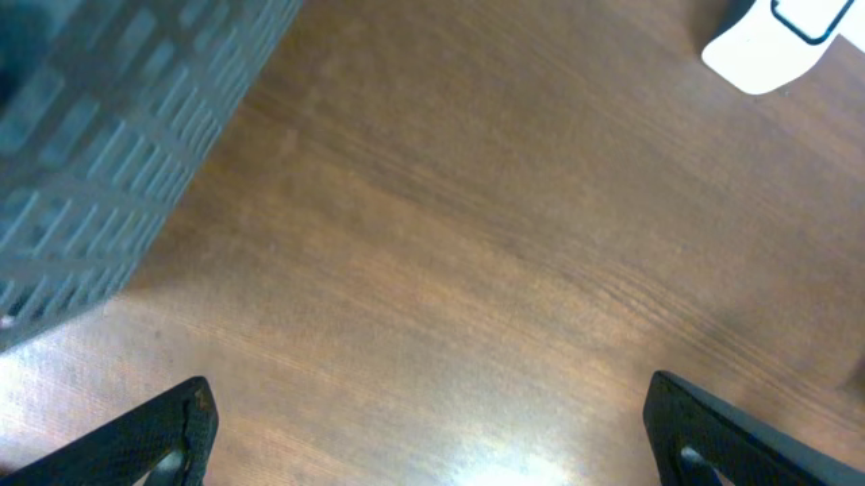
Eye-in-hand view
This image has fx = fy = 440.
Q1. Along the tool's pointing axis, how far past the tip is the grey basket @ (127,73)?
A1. Approximately 3.8 in

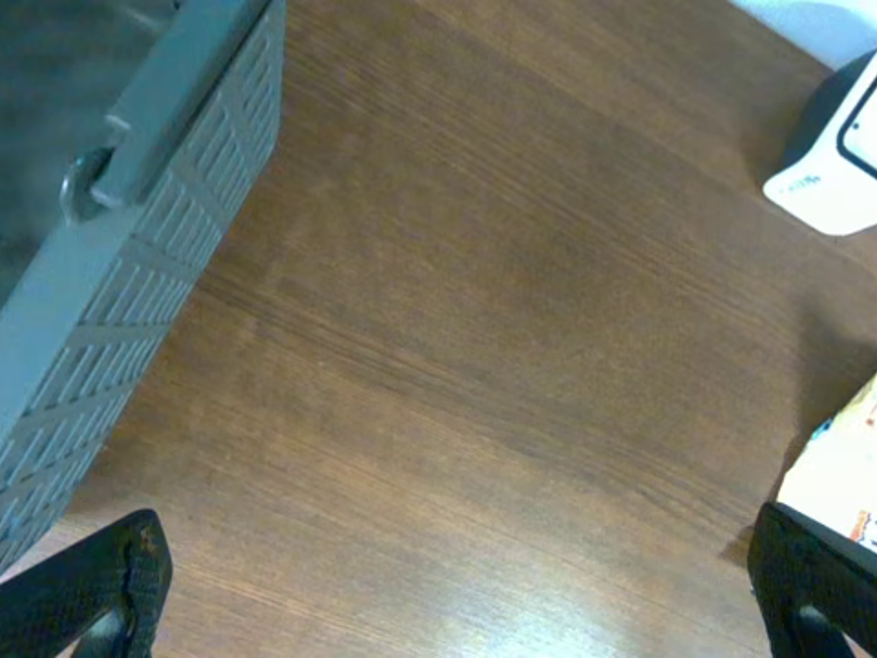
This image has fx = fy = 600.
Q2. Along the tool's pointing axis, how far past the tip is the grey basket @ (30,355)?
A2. Approximately 2.3 in

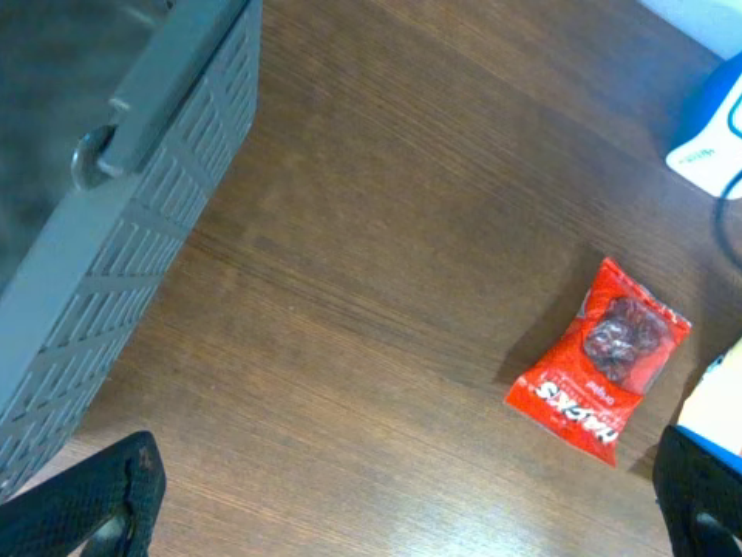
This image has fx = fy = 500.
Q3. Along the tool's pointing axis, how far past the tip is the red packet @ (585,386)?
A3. Approximately 11.4 in

